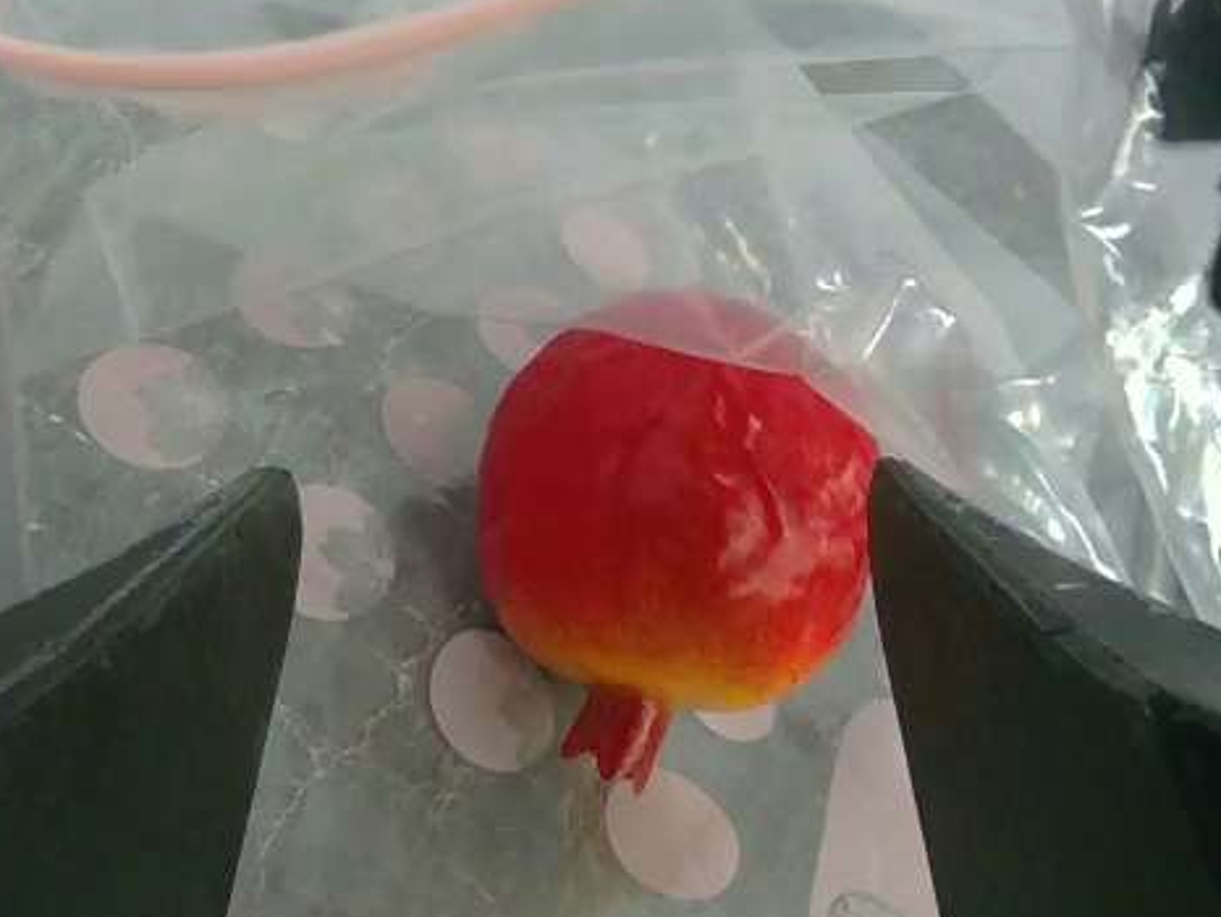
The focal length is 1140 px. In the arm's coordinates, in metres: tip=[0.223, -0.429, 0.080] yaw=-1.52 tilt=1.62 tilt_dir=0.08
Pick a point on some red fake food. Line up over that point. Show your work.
Red fake food: pixel (674, 467)
Where the gripper would land: (369, 699)
Offset right in the image: about 0.019 m
Offset up in the image: about 0.015 m
Image right, in the arm's axes = (cos(yaw), sin(yaw)) = (cos(-1.52), sin(-1.52)) = (0.051, -0.999)
Image up, in the arm's axes = (-sin(yaw), cos(yaw)) = (0.999, 0.051)
Move = offset right * image right + offset up * image up = 0.019 * (0.051, -0.999) + 0.015 * (0.999, 0.051) = (0.016, -0.018) m
Target = tip + move = (0.223, -0.429) + (0.016, -0.018) = (0.239, -0.447) m
Length of the move = sqrt(0.016^2 + (-0.018)^2) = 0.024 m
Lined up already (within 0.02 m)? 0.024 >= 0.02, so no
